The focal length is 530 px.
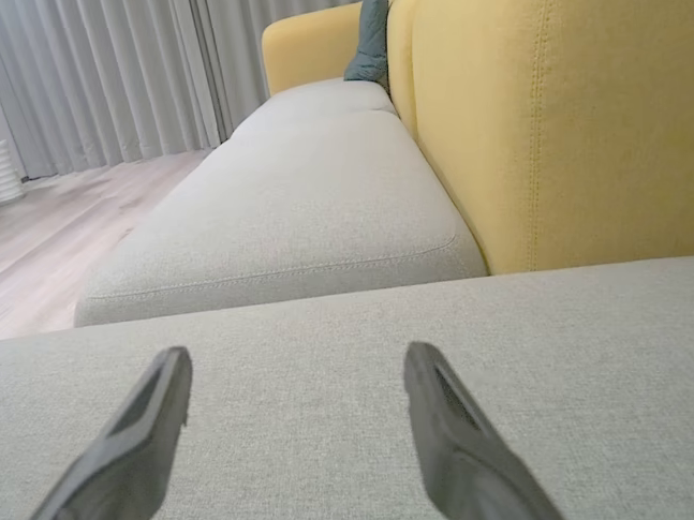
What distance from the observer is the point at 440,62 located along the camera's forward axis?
1.01m

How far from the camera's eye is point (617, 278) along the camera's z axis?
0.45 metres

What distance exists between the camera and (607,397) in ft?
0.98

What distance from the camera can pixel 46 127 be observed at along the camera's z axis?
12.323ft

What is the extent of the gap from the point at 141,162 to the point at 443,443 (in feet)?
13.44

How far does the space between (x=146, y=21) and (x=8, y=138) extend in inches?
53.70

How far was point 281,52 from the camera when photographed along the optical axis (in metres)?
2.78

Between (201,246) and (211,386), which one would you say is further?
(201,246)

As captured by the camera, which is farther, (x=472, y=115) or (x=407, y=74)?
(x=407, y=74)

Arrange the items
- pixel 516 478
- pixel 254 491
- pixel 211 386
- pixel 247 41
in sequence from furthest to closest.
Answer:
pixel 247 41
pixel 211 386
pixel 254 491
pixel 516 478

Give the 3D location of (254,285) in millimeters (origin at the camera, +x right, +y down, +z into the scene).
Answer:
(-116, 32, 656)

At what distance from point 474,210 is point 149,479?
2.324 ft

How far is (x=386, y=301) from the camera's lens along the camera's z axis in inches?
17.94

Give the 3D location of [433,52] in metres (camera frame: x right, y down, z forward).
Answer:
(0.165, -0.402, 1.100)

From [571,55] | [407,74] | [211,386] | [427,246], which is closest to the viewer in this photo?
[211,386]

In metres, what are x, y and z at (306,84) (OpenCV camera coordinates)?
(-0.216, -0.893, 2.803)

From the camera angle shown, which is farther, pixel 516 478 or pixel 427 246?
pixel 427 246

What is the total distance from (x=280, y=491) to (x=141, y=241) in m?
0.60

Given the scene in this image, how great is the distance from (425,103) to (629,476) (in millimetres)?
1127

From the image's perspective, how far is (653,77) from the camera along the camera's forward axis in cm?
51.2

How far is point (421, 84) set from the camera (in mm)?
1366

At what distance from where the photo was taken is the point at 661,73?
0.51 meters

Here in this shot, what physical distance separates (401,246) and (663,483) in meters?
0.45
